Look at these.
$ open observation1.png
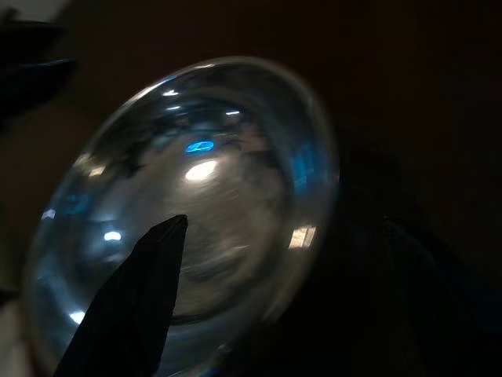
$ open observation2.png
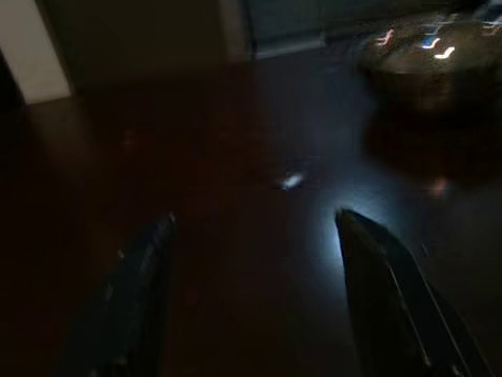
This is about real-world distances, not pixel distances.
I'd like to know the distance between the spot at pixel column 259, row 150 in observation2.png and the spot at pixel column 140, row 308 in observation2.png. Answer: 34.4 cm
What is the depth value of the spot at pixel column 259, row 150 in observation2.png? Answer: 41.3 cm
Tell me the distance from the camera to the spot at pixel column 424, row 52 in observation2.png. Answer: 43.3 cm
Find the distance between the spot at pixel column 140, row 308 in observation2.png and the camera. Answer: 7.5 cm
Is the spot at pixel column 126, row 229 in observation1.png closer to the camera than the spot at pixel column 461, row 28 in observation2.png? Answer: yes
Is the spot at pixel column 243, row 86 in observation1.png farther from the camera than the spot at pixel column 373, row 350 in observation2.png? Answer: yes
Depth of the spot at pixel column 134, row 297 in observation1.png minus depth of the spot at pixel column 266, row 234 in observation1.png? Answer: -8.3 cm
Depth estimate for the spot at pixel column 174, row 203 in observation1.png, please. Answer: 18.6 cm
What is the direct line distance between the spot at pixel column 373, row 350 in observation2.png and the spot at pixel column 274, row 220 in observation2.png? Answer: 23.5 cm
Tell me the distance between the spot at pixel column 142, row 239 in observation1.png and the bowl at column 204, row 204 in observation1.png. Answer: 8.6 cm
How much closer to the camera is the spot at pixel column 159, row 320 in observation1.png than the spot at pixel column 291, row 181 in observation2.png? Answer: 27.9 cm
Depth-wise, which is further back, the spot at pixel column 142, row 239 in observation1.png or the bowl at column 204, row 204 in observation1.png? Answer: the bowl at column 204, row 204 in observation1.png
